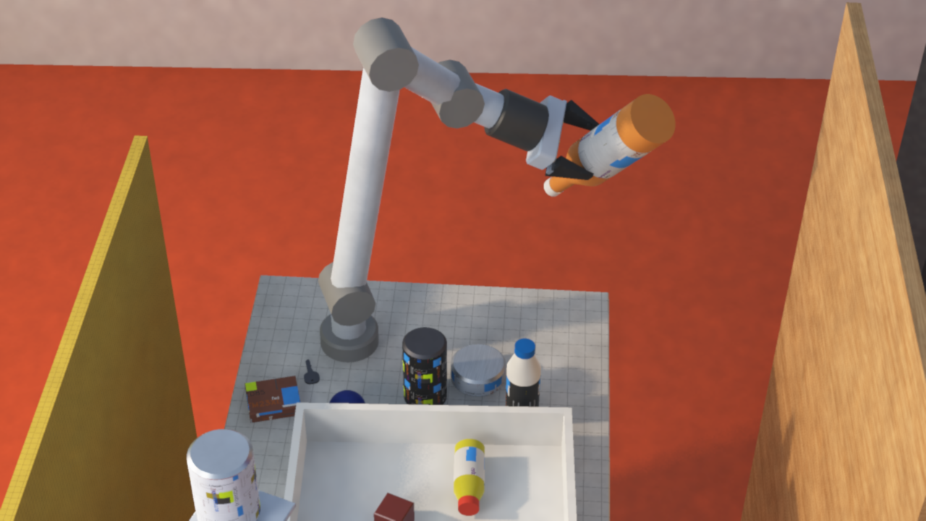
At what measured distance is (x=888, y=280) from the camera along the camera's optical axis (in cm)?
182.2

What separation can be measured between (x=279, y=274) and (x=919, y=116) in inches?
63.23

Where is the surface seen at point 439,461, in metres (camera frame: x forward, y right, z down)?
(2.277, -0.034, 0.294)

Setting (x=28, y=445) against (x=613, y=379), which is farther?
(x=613, y=379)

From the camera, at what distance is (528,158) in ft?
7.629

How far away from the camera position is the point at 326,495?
223.0cm

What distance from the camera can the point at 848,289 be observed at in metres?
2.051

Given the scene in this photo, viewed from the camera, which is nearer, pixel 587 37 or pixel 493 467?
pixel 493 467

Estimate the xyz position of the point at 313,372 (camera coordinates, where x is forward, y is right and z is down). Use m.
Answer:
(2.407, -0.231, 0.173)

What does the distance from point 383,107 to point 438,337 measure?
36.8 cm

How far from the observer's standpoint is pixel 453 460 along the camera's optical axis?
227.9cm

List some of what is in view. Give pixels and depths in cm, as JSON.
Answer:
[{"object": "bottle", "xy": [618, 142], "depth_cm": 226.3}]

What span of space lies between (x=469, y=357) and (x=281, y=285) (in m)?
0.367

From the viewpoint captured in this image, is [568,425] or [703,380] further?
[703,380]

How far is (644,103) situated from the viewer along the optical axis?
2244 mm

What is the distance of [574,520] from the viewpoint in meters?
2.109

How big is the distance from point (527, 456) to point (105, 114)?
99.70 inches

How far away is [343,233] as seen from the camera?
7.503 ft
